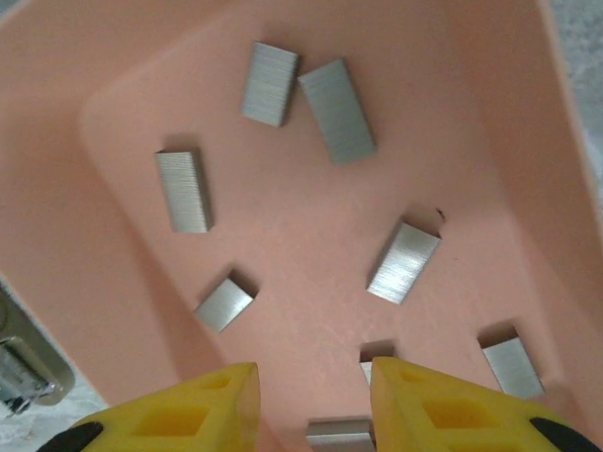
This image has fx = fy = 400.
From where this photo was taken, how far away is the salmon tray located at (47, 188)? Report lengths in centimetres. No need to be exact. Don't use digits. -> eleven centimetres
How much distance separates the camera from the spot at (335, 261)? Report lengths in centimetres. No need to be exact. Don't use digits. -> thirteen centimetres
In the actual world, the spot at (209, 412) is how far from the salmon tray located at (47, 188)? Report lengths in centimetres. No need to be exact. Don't use digits. -> eight centimetres
What's the z-distance of the spot at (388, 421) from the camera? Report lengths in centimetres. No need to be exact. Don't use digits. -> seven centimetres
